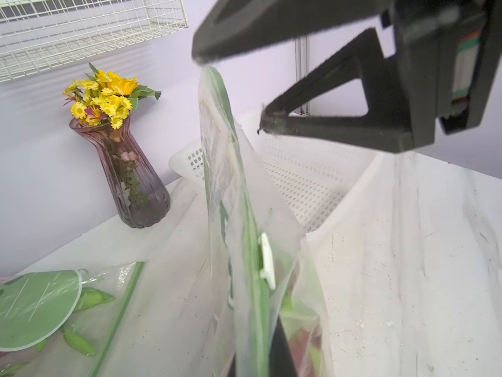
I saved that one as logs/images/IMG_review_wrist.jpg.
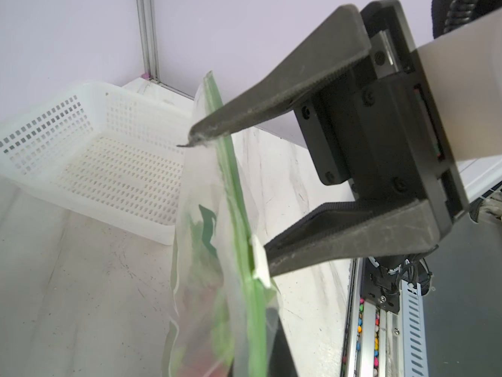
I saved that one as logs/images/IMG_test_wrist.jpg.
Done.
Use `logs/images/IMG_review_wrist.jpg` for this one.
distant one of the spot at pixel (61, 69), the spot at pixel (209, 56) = spot at pixel (61, 69)
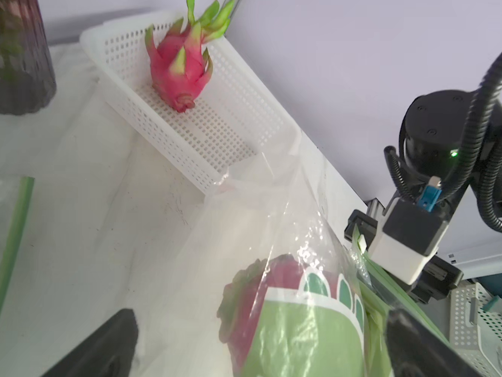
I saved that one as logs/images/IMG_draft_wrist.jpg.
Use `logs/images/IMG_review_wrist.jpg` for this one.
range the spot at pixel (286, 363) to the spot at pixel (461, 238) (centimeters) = 48
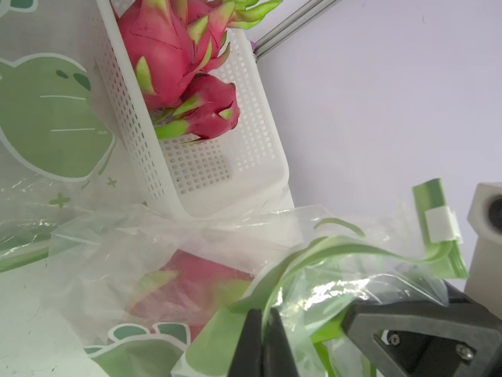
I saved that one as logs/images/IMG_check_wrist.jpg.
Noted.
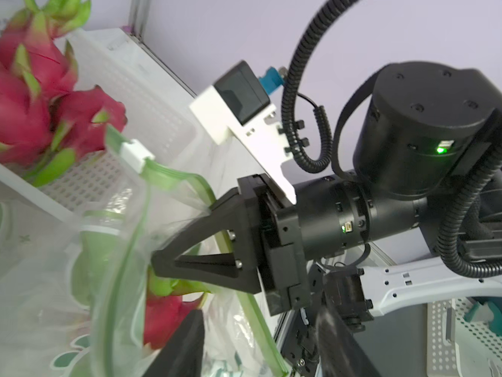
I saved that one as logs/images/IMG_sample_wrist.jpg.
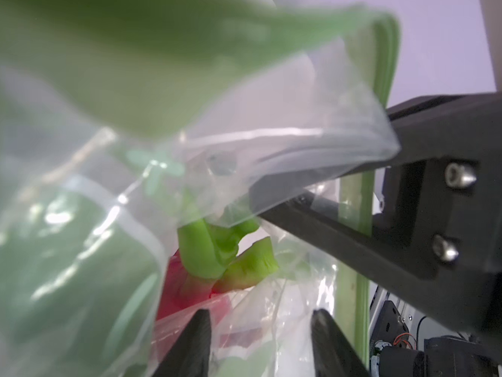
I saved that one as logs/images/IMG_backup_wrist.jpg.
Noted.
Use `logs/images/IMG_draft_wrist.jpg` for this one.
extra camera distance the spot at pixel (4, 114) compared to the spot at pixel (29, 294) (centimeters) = 6
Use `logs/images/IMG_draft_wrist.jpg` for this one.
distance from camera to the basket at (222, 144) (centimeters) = 56
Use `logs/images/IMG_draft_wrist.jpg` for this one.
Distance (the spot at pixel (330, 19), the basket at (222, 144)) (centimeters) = 43
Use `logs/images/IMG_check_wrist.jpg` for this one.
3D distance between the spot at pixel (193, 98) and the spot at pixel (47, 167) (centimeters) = 19
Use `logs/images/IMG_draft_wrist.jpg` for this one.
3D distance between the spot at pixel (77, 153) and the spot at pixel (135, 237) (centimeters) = 15
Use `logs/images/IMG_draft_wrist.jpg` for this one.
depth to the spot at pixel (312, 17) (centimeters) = 66
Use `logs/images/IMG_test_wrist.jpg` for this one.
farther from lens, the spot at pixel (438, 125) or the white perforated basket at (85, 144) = white perforated basket at (85, 144)
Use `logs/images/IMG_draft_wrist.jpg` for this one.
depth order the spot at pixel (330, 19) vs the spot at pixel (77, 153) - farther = spot at pixel (330, 19)
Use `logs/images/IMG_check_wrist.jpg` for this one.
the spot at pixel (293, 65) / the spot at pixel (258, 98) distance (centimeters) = 31
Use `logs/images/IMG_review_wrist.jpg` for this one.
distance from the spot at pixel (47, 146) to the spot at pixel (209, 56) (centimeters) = 51
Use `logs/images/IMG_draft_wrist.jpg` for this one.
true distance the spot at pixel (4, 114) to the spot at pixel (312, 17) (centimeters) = 67
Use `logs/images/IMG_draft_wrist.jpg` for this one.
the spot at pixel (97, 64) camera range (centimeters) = 35
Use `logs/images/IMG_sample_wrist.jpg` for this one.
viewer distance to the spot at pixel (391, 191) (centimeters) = 16
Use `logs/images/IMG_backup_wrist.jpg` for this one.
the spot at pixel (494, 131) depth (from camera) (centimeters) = 6
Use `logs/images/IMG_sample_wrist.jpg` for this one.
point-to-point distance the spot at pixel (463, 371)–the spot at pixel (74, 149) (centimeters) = 98
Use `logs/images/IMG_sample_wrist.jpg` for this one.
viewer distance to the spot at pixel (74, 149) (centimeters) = 38
